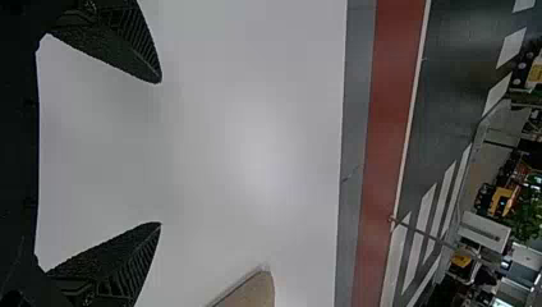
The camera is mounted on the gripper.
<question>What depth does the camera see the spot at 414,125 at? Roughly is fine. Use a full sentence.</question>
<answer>Along the camera's viewing axis, the spot at 414,125 is 305 cm out.</answer>
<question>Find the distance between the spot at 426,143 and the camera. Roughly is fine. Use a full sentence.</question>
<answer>Along the camera's viewing axis, the spot at 426,143 is 354 cm out.</answer>
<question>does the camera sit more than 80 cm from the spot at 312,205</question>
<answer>no</answer>
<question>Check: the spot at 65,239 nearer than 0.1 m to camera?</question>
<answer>no</answer>
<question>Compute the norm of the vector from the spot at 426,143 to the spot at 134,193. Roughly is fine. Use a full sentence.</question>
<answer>The real-world distance between the spot at 426,143 and the spot at 134,193 is approximately 391 cm.</answer>
